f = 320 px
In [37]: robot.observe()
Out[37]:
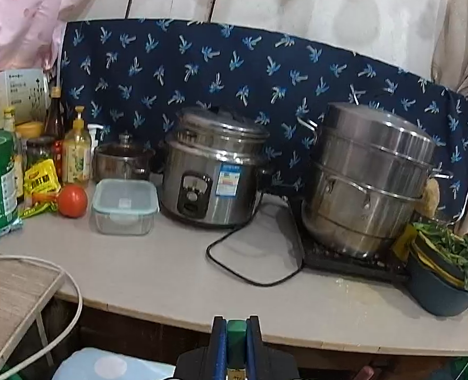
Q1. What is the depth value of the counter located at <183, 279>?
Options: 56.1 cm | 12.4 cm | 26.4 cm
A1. 56.1 cm

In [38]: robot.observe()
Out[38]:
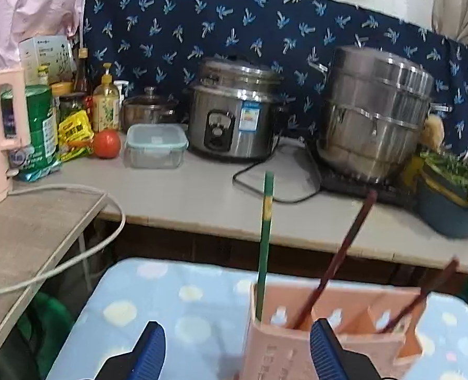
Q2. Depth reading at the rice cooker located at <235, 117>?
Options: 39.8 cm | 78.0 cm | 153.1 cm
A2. 78.0 cm

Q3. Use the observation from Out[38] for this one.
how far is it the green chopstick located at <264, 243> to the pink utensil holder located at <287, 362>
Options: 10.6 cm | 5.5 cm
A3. 10.6 cm

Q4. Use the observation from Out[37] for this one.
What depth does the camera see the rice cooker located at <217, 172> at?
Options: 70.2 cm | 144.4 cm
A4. 70.2 cm

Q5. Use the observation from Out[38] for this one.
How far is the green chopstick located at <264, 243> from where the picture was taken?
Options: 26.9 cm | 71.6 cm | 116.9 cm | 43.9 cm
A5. 26.9 cm

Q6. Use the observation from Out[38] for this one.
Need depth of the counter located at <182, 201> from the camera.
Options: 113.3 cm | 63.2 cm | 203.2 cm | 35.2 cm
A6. 63.2 cm

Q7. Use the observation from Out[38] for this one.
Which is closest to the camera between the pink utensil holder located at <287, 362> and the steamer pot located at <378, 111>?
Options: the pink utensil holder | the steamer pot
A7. the pink utensil holder

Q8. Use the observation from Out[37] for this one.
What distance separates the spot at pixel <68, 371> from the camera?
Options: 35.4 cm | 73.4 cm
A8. 35.4 cm

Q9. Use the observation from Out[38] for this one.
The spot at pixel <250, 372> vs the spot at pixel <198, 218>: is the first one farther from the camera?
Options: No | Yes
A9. No

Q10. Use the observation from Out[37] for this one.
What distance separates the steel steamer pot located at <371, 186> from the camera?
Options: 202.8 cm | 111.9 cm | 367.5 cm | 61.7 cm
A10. 61.7 cm

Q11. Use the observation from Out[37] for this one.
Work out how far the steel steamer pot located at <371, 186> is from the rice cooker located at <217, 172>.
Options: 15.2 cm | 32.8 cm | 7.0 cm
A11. 32.8 cm

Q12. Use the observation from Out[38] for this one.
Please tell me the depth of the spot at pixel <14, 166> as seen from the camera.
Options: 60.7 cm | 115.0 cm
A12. 60.7 cm

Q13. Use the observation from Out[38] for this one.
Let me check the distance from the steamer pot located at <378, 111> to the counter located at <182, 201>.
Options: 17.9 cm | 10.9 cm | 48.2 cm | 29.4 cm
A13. 48.2 cm

